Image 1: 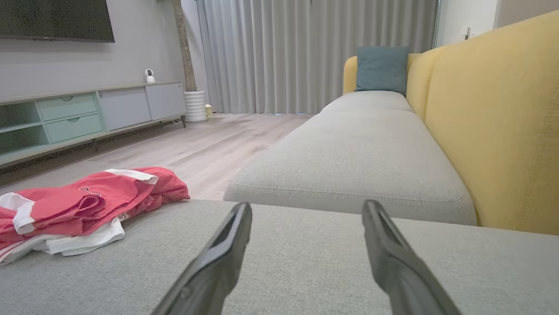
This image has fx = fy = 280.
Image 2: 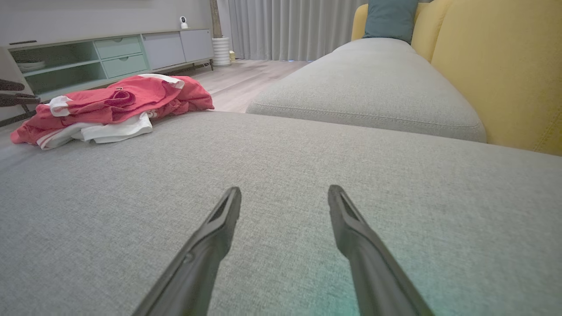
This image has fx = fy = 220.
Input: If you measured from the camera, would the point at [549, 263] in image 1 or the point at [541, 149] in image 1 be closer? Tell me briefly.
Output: The point at [549, 263] in image 1 sits closer.
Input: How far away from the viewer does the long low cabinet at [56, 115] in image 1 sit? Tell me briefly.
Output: It's 6.6 ft away.
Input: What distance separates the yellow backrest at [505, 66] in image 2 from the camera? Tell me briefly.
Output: The depth is 1.4 ft.
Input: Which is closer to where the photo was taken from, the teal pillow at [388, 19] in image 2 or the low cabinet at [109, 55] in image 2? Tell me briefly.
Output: The low cabinet, by the look of it.
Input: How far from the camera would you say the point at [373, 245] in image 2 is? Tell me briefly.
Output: 0.2 ft, roughly.
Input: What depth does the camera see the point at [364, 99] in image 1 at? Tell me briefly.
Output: I'd estimate 6.1 ft.
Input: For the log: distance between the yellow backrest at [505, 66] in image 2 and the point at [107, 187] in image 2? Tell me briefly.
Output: Around 2.4 ft, point to point.
